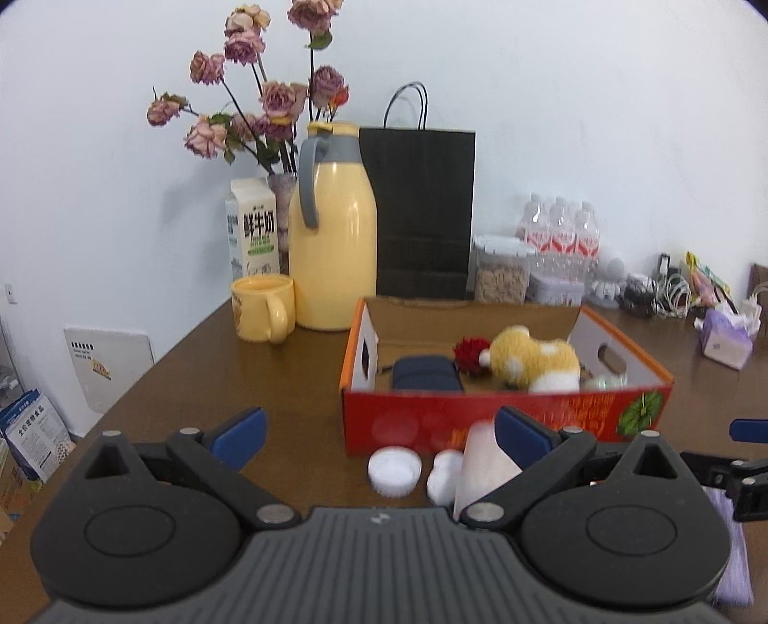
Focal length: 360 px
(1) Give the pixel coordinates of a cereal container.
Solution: column 500, row 270
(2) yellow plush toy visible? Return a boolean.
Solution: true
